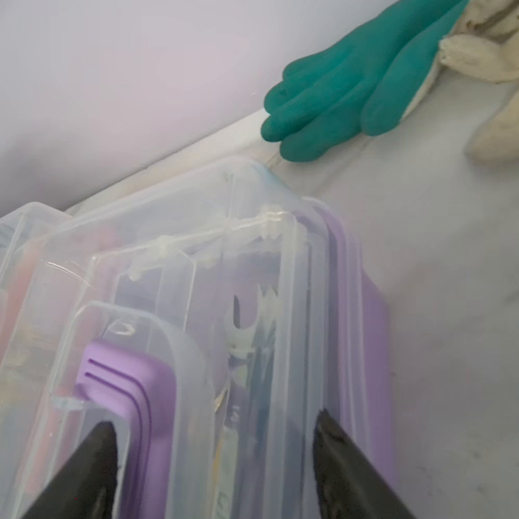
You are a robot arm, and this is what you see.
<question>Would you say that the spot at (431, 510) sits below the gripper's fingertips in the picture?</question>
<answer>Yes.</answer>
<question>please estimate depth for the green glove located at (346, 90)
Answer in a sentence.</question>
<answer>That's 24.5 cm.</answer>
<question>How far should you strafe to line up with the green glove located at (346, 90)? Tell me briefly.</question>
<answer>Something like 9.3 cm to the right.</answer>
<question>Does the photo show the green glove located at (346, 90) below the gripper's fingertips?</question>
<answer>No.</answer>
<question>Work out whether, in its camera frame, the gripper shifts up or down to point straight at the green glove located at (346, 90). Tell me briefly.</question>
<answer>Up, toward the green glove located at (346, 90).</answer>
